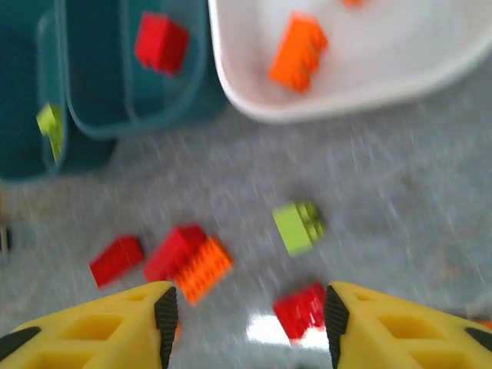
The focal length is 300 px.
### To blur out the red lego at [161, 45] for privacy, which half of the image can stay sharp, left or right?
right

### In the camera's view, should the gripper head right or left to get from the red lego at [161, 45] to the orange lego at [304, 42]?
right

